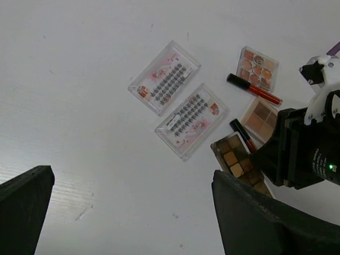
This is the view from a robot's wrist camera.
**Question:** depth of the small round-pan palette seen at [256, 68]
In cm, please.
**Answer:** 51.8

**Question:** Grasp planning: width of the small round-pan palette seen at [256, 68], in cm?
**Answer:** 7.5

